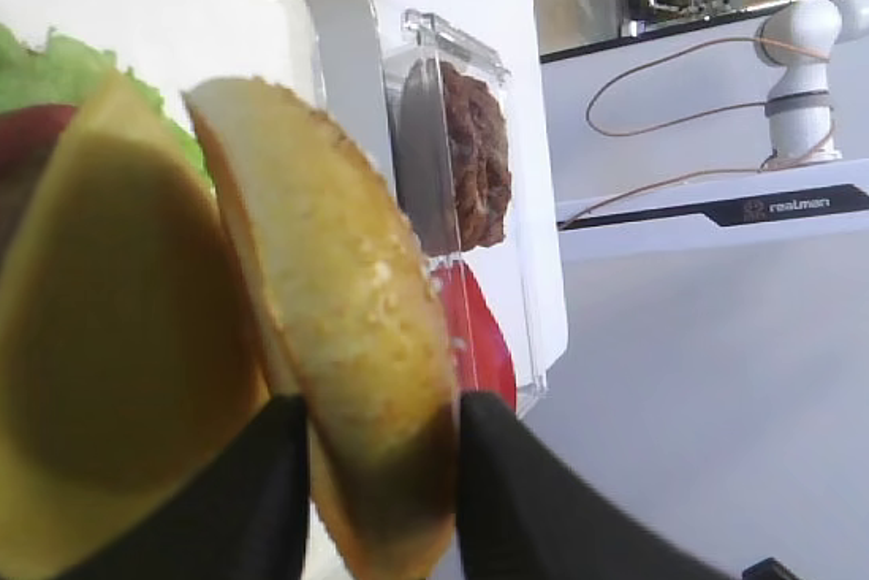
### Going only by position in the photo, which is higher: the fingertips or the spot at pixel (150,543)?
the fingertips

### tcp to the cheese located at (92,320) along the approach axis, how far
20 millimetres

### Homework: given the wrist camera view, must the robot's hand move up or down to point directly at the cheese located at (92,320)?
up

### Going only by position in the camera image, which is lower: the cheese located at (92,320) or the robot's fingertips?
the robot's fingertips

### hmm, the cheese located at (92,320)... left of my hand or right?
left

